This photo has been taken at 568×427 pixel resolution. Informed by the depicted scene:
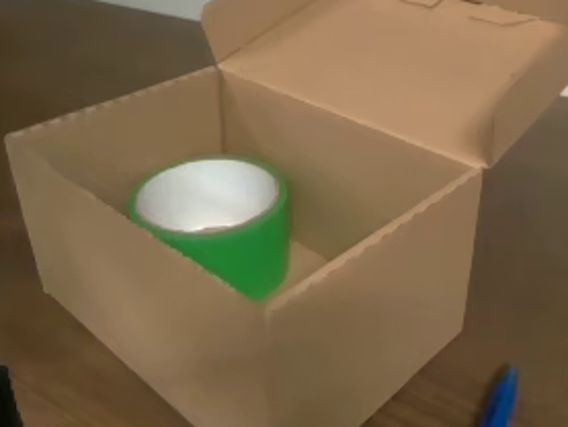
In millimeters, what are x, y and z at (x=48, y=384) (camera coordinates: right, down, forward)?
(-113, 81, 339)

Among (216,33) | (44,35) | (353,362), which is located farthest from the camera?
(44,35)

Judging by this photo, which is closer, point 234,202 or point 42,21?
point 234,202

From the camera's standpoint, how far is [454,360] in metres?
0.337

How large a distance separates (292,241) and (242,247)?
0.267ft

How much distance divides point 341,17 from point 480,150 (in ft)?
0.530

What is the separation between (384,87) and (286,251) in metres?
0.109

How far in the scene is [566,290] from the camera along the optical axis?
1.230 ft

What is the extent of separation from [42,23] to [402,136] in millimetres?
628

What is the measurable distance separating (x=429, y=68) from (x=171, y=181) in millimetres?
163

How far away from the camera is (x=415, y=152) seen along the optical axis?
336 millimetres

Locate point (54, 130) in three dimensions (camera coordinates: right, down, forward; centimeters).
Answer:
(-11.7, -4.3, 34.9)

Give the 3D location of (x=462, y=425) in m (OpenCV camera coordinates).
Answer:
(0.081, 0.095, 0.304)

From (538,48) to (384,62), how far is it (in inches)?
3.47

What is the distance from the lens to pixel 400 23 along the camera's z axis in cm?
40.6

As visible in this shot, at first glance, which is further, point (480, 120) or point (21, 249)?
point (21, 249)

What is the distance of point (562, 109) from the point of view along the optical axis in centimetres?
56.9

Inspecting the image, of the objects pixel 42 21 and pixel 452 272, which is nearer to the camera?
pixel 452 272

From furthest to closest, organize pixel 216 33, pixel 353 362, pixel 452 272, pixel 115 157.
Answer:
pixel 216 33
pixel 115 157
pixel 452 272
pixel 353 362

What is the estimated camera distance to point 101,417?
32.0 centimetres

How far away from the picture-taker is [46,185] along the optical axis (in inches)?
12.65

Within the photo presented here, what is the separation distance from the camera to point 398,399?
1.049 ft

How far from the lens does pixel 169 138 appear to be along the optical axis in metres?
0.411
